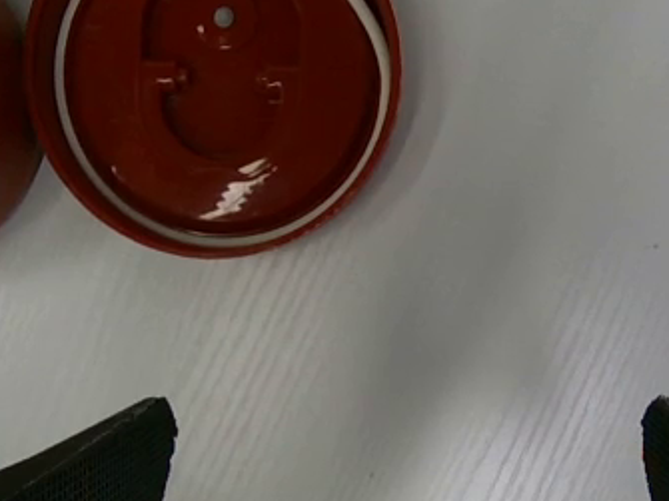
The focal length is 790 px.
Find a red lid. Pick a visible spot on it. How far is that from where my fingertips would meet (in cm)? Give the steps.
Where the fingertips would meet: pixel (401, 412), depth ≈ 14.9 cm
Red lid: pixel (214, 34), depth ≈ 24.7 cm
Forward = object depth − fingertip depth = 24.7 − 14.9 = 9.8 cm
Right of the fingertips ≈ -6.2 cm
Down from the fingertips ≈ -10.6 cm
Total distance = √(forward² + right² + down²) = √(9.8² + (-6.2)² + (-10.6)²) = 15.7 cm
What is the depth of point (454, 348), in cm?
26.1
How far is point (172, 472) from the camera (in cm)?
26.7
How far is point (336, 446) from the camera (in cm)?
26.4
